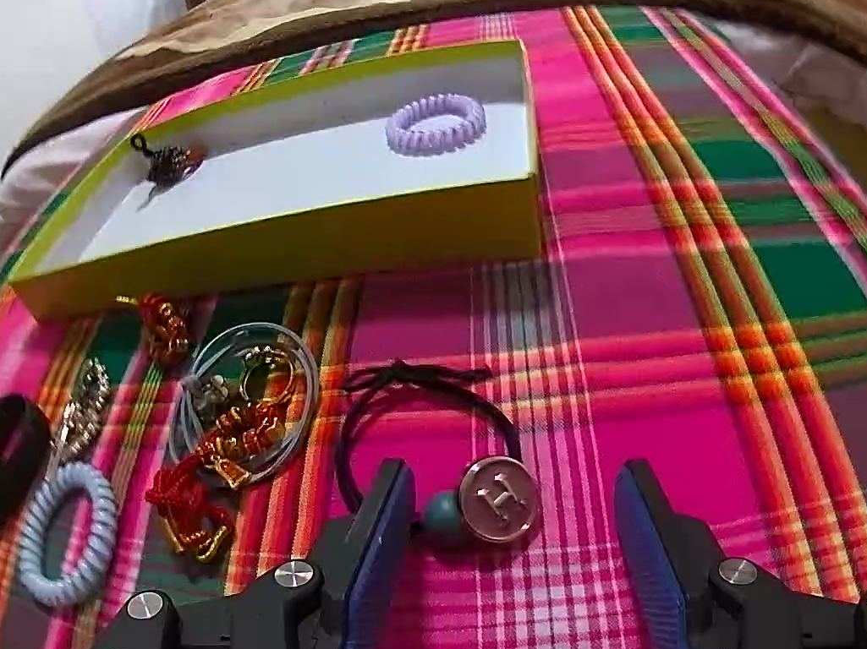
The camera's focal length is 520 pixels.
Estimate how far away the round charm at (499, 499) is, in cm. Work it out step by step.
True span ≈ 1.9 cm
Opposite edges: (459, 509), (537, 490)
Span in pixels = sqrt((537 - 459)^2 + (509 - 490)^2) = 80 px
Depth = focal length * true span / span in pixels = 520 * 1.9 / 80 = 12.3 cm
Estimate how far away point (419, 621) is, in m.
0.108
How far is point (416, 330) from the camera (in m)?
0.166
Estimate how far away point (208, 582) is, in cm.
11.5
